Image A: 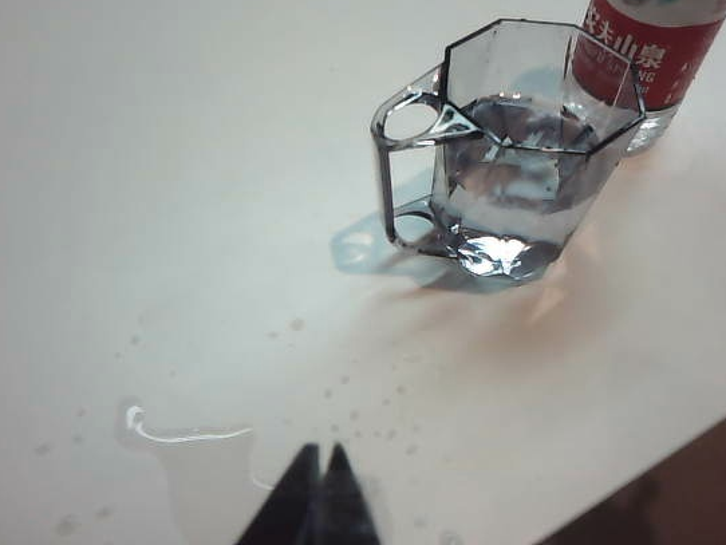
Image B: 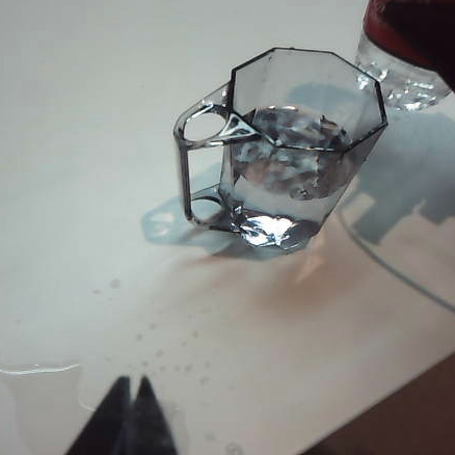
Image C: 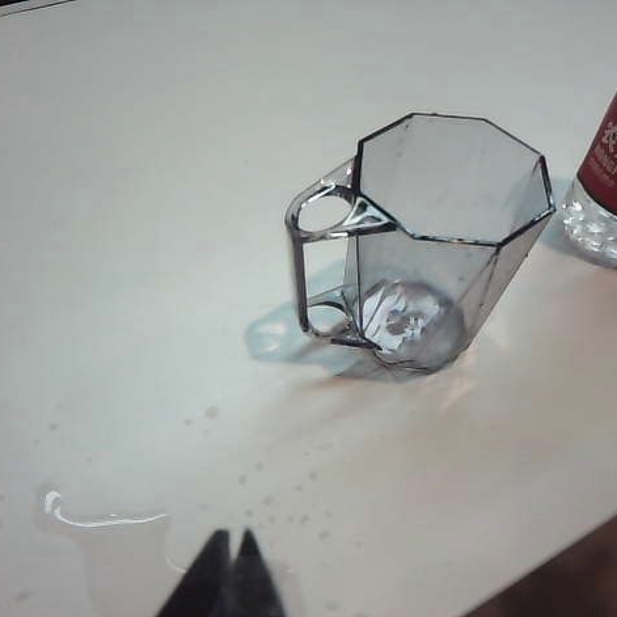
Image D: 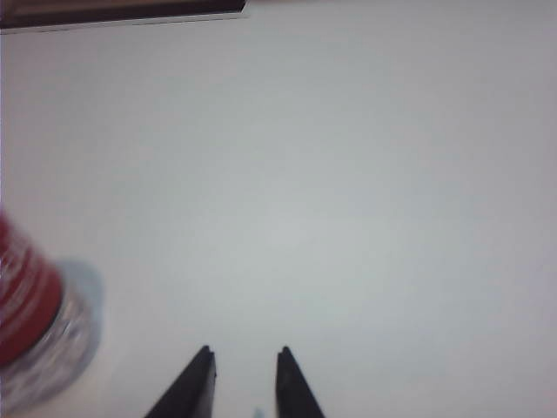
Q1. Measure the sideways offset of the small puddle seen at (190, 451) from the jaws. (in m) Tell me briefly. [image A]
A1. Roughly 0.071 m to the left.

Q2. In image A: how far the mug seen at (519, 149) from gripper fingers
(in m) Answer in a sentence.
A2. The gap is 0.157 m.

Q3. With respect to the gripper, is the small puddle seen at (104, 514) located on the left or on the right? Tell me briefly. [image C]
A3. Confirmed: left.

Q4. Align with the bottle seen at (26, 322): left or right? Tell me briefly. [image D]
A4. Going by the photo, left.

